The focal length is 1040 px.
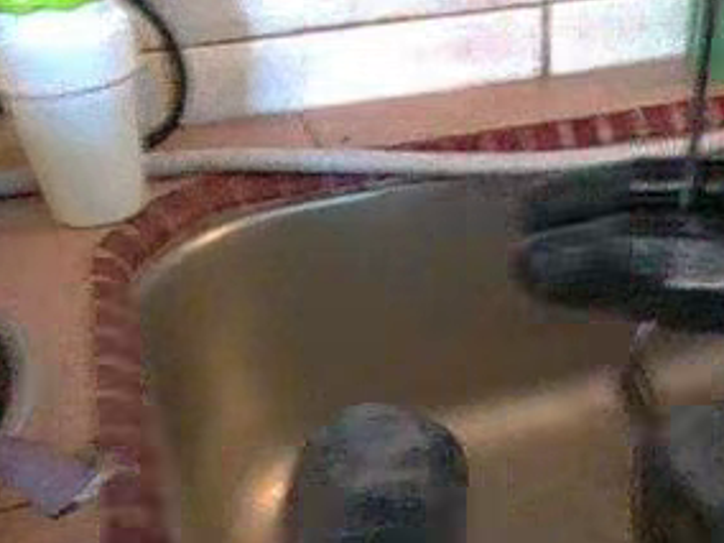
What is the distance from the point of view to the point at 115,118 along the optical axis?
404mm

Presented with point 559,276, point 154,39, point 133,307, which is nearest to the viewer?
point 559,276

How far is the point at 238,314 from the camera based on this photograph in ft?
1.430

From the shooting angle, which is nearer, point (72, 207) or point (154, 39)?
point (72, 207)

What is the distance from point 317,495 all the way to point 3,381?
0.200 m

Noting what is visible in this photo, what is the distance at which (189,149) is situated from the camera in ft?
1.583

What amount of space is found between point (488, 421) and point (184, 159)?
191 millimetres

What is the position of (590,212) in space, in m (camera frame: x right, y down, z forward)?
(0.049, -0.012, 0.219)

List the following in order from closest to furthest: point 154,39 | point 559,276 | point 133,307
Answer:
point 559,276, point 133,307, point 154,39

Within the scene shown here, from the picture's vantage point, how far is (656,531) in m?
0.088

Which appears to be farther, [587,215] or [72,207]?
[72,207]

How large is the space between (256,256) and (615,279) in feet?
0.820

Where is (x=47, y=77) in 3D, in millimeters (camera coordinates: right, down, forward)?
(-109, -66, 382)

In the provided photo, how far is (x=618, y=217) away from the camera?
21.5 centimetres

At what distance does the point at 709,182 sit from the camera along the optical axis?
21.1cm

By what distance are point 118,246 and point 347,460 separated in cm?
32.8

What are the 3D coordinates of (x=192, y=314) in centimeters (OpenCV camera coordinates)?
(-6.6, 1.8, 41.3)

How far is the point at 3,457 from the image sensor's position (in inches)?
9.03

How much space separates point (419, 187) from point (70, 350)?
0.177 meters

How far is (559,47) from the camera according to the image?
1.793ft

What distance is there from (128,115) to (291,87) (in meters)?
0.125

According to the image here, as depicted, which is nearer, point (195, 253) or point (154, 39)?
point (195, 253)

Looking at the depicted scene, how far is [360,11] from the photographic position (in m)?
0.514
